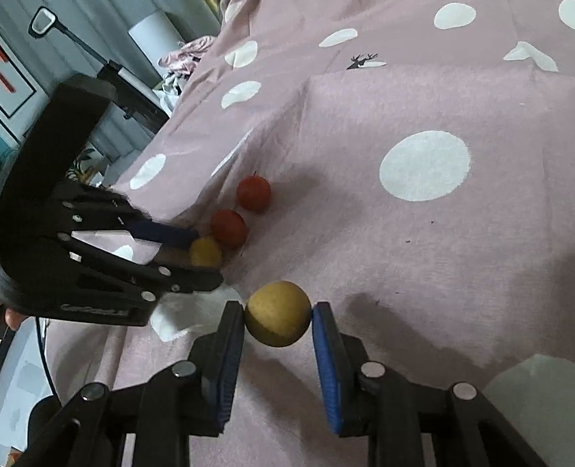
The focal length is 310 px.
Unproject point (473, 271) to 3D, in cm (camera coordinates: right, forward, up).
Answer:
(9.5, 13.6, -2.0)

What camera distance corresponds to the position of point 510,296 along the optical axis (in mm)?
112

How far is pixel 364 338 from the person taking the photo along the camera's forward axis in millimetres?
147

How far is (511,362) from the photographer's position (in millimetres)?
93

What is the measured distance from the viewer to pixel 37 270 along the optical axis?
4.05 inches

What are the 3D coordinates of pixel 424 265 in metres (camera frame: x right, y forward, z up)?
(0.075, 0.156, -0.018)

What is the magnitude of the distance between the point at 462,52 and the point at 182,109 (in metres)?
0.464

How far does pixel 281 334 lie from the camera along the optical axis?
0.365ft

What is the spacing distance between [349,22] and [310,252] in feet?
1.533

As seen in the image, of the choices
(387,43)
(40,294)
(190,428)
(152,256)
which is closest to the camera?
(190,428)

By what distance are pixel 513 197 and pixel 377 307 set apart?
0.339ft

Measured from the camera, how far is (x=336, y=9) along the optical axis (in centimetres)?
44.3

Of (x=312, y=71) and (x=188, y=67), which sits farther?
(x=188, y=67)

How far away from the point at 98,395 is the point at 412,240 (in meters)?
0.168

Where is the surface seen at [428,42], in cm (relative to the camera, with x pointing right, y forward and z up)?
(18.3, 30.7, 24.4)

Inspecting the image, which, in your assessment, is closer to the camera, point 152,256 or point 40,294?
point 40,294

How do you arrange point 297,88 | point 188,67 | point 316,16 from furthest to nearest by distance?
1. point 188,67
2. point 316,16
3. point 297,88

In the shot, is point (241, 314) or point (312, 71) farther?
point (312, 71)

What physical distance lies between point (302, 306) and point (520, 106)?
0.708ft

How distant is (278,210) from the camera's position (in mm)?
240

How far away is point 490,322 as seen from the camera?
0.113 meters

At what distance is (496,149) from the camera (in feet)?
0.557

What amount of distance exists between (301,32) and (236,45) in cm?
14.3
